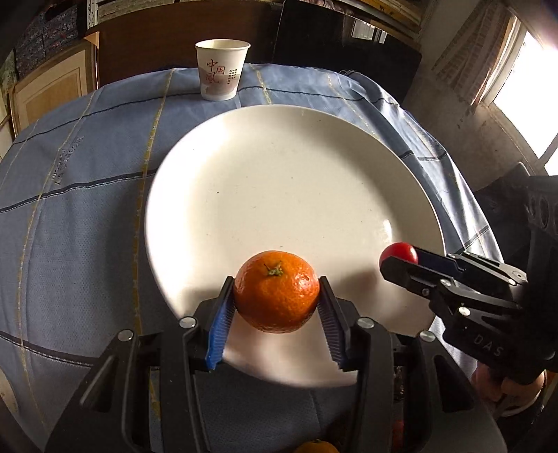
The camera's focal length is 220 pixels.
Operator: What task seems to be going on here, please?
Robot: Round produce seems to be getting moved to or from a dish using grippers.
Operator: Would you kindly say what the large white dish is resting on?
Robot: The large white dish is resting on a blue cloth with stitched lines.
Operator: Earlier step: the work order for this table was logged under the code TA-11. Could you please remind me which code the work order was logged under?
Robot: TA-11
Operator: Measured from the camera, is pixel (x=389, y=300) farther than the orange mandarin located at (x=276, y=291)?
Robot: Yes
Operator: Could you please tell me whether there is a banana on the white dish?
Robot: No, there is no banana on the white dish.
Operator: Next, the distance between the paper cup located at (x=222, y=70) and the tomato located at (x=401, y=251). In m, please.
Robot: 0.279 m
